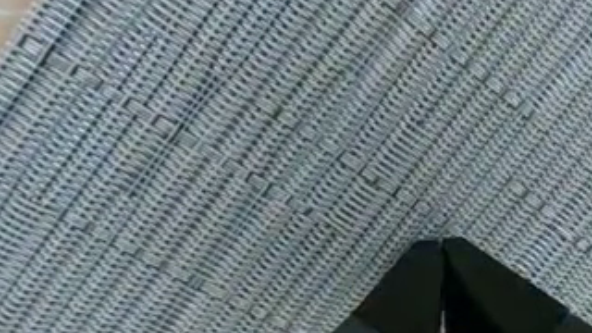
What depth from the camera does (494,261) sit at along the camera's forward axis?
0.089 m

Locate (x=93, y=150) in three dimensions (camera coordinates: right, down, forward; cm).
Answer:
(-3.0, -0.2, 9.5)

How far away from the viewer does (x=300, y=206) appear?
10.2cm

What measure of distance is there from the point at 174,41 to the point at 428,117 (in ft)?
0.138

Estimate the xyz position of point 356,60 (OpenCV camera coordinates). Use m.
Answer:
(0.010, -0.017, 0.095)

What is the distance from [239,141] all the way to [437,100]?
0.109 ft

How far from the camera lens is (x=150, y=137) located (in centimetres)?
9.5

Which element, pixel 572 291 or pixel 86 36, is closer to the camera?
pixel 86 36

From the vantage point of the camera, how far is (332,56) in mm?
94

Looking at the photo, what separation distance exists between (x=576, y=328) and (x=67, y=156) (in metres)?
0.075

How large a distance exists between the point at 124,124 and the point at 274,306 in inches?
1.57

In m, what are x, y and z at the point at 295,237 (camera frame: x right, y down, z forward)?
(0.000, 0.012, 0.104)

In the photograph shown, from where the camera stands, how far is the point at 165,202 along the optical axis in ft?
0.325

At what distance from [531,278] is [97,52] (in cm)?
8.6

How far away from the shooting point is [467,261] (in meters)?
0.089

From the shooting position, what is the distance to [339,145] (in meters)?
0.099

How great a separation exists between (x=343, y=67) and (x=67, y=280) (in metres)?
0.055

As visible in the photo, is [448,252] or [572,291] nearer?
[448,252]

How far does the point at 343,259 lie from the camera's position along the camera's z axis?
106 mm

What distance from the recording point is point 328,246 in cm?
10.5
